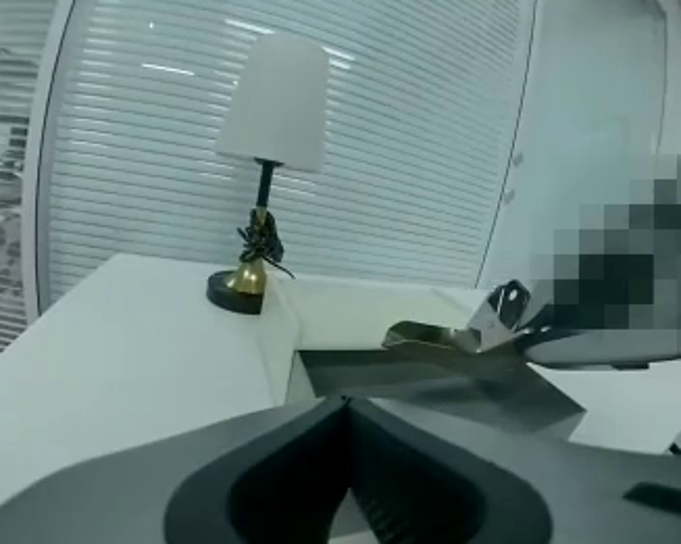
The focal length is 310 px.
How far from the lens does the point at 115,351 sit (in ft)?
0.946

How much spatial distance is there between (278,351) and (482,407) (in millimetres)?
178

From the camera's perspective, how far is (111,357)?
278mm

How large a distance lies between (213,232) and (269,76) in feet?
1.227

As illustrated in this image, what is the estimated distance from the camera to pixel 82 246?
21.91 inches

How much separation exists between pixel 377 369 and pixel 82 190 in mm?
663

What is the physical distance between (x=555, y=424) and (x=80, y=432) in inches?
14.23

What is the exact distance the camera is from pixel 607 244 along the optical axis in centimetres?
15.1

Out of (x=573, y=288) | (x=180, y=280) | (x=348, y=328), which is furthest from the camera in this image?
(x=180, y=280)

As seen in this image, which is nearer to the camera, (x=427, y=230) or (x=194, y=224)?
(x=194, y=224)

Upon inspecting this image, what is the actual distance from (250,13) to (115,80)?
0.999 ft

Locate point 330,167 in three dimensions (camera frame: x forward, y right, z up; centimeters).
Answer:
(67.6, -2.4, 23.2)

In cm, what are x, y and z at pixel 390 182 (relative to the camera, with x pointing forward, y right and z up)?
(72.9, 12.0, 21.5)

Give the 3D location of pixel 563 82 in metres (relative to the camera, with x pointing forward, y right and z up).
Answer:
(0.792, 0.732, 0.610)

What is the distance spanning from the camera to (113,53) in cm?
45.5

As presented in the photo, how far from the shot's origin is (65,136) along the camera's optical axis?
0.477 metres

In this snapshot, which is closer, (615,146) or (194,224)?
(194,224)

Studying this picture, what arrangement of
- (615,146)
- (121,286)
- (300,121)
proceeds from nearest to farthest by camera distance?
(300,121) < (121,286) < (615,146)

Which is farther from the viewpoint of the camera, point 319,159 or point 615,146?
point 615,146

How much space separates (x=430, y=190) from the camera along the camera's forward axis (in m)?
0.768

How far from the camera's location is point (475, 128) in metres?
0.753

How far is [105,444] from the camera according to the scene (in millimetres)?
186

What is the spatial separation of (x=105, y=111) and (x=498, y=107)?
0.959 metres
